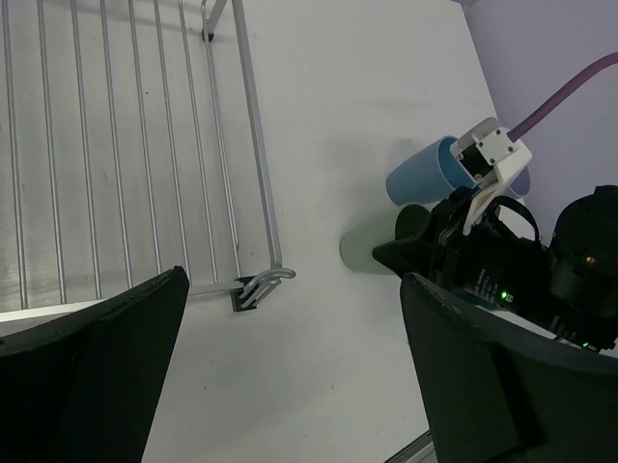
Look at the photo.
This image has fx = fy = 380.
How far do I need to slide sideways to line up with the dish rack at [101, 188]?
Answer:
Left by 19 cm
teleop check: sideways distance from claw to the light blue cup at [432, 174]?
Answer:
Right by 16 cm
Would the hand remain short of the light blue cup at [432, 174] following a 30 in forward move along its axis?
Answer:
No
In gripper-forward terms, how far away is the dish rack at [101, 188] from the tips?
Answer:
About 17 cm
